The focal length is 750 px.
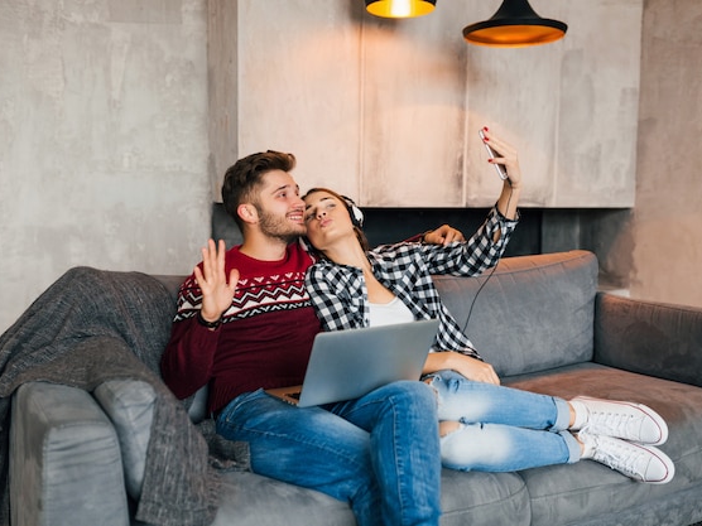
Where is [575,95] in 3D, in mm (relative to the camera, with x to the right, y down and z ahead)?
(1202, -901, 4056)

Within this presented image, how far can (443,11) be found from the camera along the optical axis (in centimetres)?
365

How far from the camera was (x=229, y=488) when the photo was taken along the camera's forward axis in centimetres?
168

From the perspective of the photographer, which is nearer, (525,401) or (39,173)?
(525,401)

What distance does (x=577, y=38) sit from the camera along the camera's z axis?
158 inches

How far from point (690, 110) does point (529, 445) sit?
2.65 metres

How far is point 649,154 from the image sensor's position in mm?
4165

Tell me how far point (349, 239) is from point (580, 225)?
8.89ft

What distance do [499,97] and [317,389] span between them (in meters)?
2.53

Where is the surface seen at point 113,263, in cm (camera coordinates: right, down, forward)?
(-112, 0, 352)

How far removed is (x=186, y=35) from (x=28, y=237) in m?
1.19

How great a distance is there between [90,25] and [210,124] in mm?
684

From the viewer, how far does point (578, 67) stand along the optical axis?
13.3ft

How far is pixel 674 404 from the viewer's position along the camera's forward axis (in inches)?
91.3

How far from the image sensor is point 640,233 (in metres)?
4.25

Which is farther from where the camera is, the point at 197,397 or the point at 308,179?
the point at 308,179

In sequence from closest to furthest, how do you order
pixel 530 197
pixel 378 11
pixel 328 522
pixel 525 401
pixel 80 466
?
pixel 80 466, pixel 328 522, pixel 525 401, pixel 378 11, pixel 530 197

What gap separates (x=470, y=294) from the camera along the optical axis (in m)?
2.63

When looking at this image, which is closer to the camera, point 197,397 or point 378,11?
point 197,397

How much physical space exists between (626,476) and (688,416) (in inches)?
13.6

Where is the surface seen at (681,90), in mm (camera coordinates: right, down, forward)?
(1724, -904, 3957)

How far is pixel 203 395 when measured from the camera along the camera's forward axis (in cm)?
212

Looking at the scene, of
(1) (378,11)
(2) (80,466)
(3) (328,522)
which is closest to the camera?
(2) (80,466)
